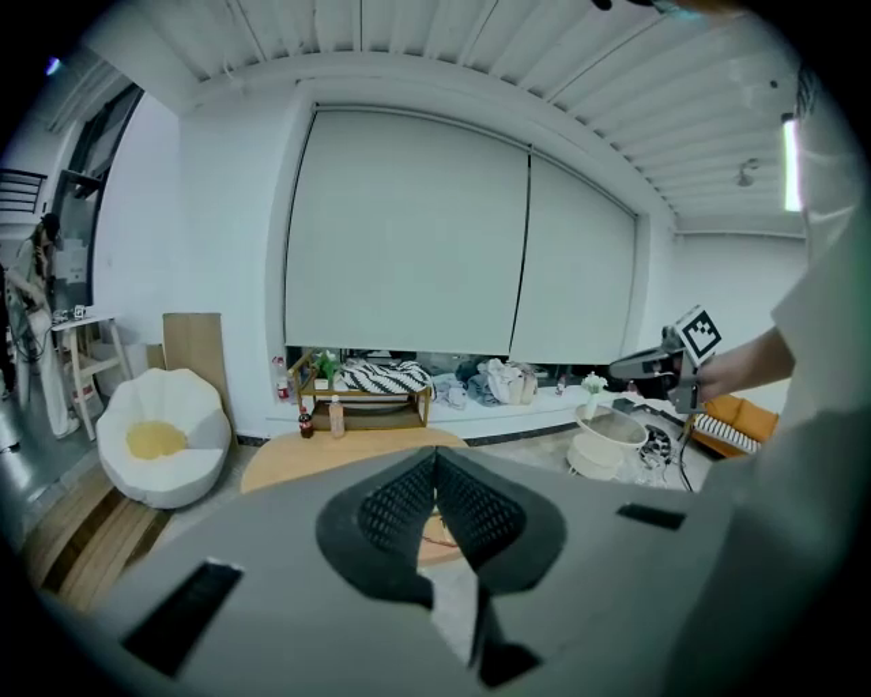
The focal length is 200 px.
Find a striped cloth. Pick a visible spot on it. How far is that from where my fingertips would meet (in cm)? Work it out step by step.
Where the fingertips would meet: pixel (450, 444), depth ≈ 11.0 cm
Striped cloth: pixel (406, 379), depth ≈ 101.5 cm
Forward = object depth − fingertip depth = 101.5 − 11.0 = 90.5 cm
Right of the fingertips ≈ -15.7 cm
Down from the fingertips ≈ 9.4 cm
Total distance = √(forward² + right² + down²) = √(90.5² + (-15.7)² + 9.4²) = 92.3 cm
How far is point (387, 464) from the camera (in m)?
0.088
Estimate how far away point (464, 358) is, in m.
2.003
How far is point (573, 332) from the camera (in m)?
1.853
